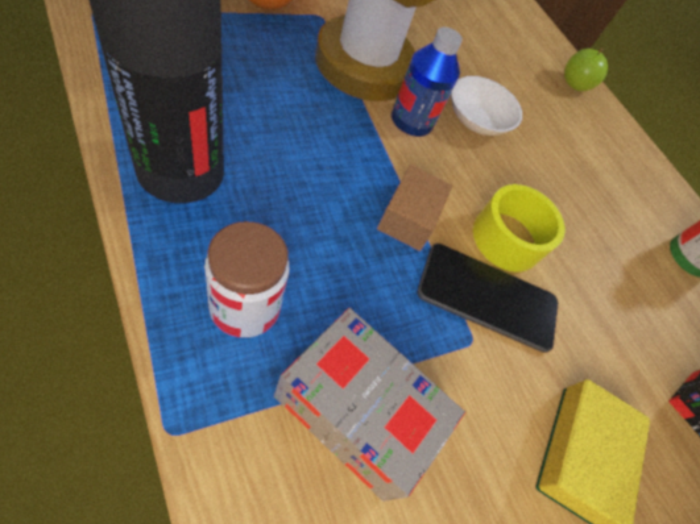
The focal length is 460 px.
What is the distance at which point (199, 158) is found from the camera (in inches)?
17.05

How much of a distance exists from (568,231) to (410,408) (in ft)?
1.207

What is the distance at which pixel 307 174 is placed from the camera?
1.752 feet

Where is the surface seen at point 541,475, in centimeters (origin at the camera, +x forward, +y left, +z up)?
(41.1, -17.7, -19.8)

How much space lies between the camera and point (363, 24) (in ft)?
1.844

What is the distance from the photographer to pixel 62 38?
0.553m

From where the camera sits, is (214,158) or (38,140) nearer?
(214,158)

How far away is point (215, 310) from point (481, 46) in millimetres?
630

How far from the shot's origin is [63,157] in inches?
50.67

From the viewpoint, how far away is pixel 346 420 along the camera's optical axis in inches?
13.27

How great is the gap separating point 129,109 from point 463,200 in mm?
375

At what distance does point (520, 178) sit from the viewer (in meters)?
0.615

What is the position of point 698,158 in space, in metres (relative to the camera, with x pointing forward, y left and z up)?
(2.006, -1.562, 0.464)

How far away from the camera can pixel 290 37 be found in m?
0.649

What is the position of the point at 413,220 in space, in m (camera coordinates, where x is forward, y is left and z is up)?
(0.481, -0.067, 0.044)

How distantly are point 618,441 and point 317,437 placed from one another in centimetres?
27.9

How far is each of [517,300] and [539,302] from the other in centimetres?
2.9

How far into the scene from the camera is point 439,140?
2.020 feet

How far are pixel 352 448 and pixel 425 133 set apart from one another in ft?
1.386
